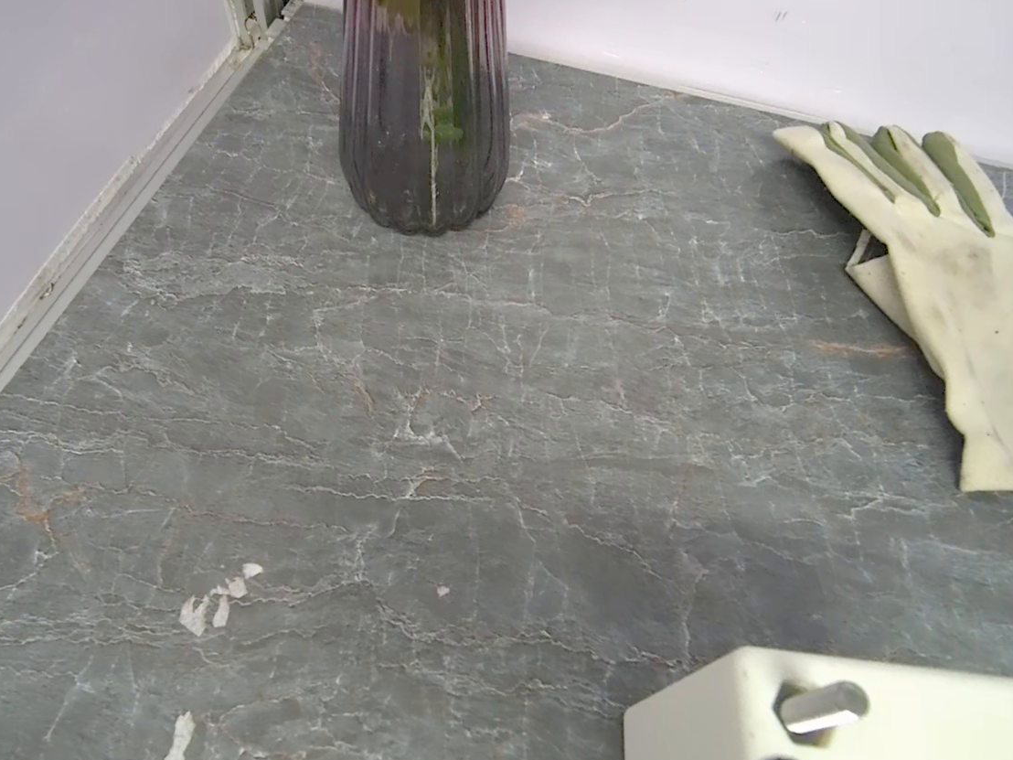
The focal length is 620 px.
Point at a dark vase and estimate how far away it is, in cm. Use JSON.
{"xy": [425, 41], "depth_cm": 30.4}
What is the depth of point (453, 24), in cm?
30.0
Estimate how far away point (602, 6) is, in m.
0.452
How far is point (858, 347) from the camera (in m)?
0.343
